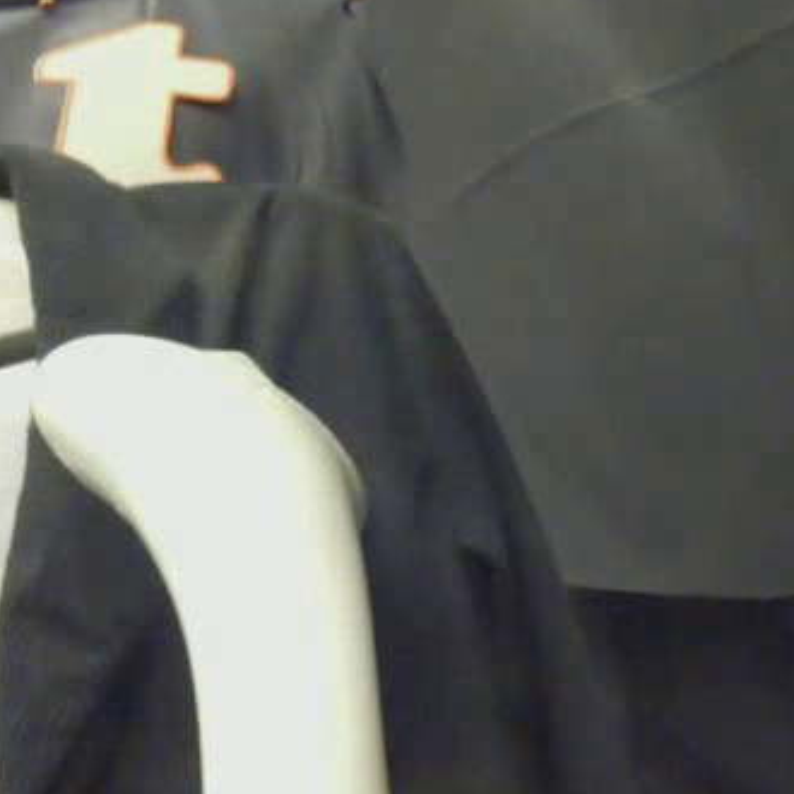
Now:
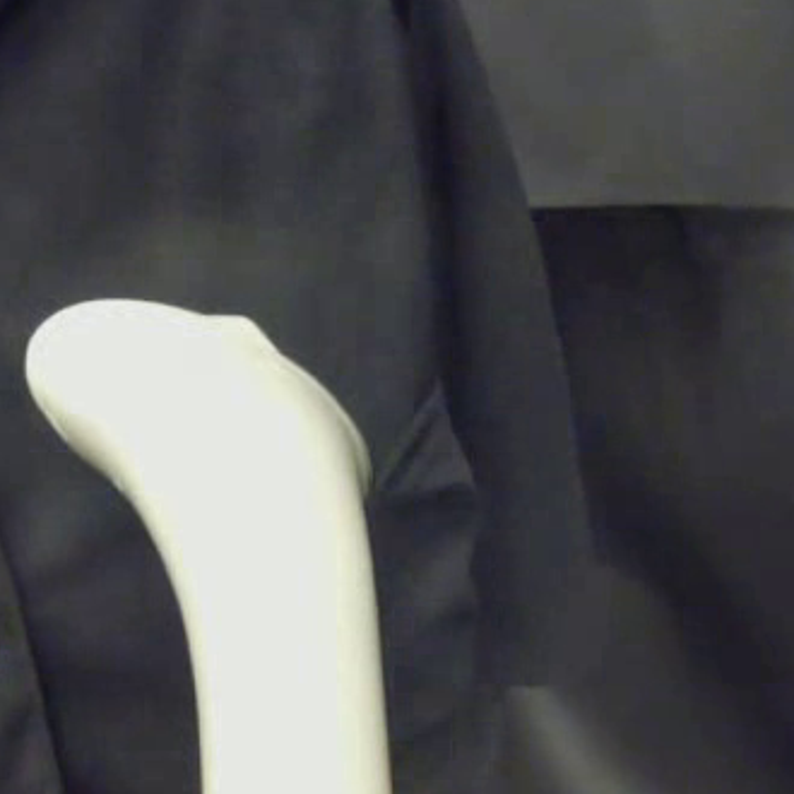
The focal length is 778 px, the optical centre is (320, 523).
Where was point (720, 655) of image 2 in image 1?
out of view
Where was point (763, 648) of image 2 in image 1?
out of view
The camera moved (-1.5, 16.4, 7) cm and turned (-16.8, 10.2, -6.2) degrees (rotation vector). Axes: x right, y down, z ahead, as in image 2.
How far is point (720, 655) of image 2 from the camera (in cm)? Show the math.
Same point in image 1: out of view, so can't triangulate
Depth ≈ 53.4 cm
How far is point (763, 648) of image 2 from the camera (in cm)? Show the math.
Same point in image 1: out of view, so can't triangulate
Depth ≈ 49.5 cm
